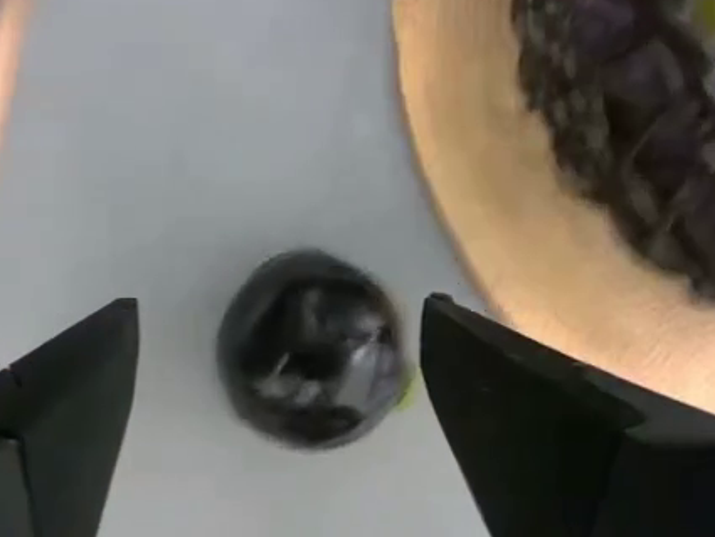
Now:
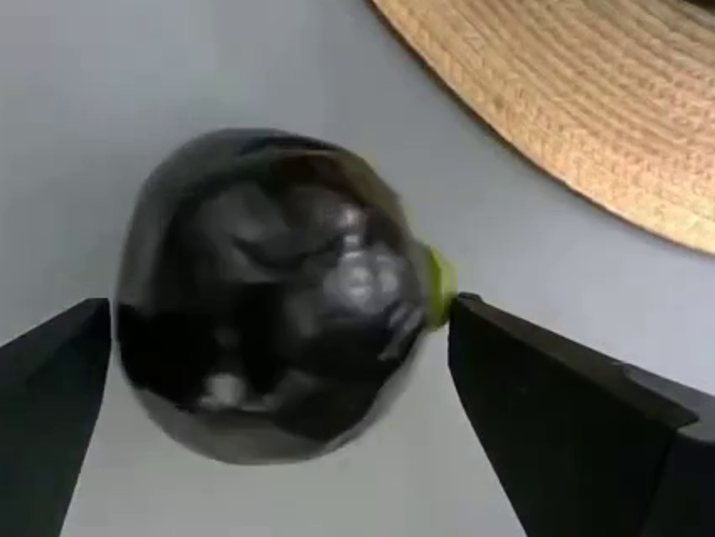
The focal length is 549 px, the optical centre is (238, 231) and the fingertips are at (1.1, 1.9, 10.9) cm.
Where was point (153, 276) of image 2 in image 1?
[254, 330]
